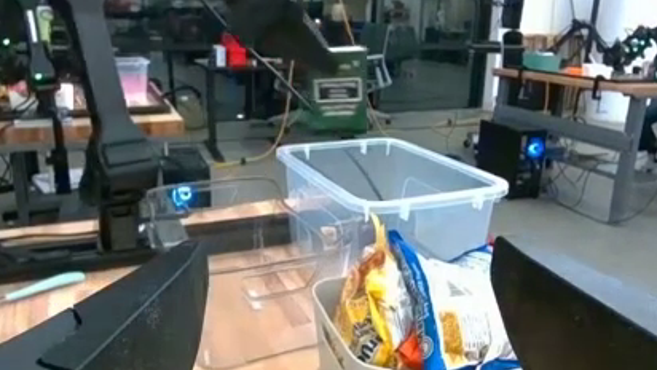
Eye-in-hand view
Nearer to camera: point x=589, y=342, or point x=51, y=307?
point x=589, y=342
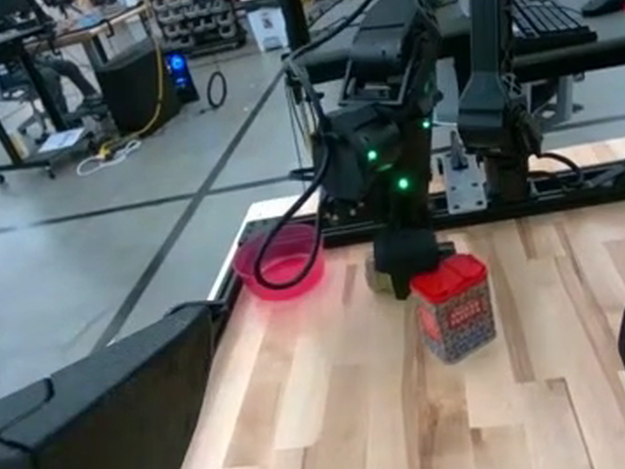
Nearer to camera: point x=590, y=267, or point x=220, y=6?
point x=590, y=267
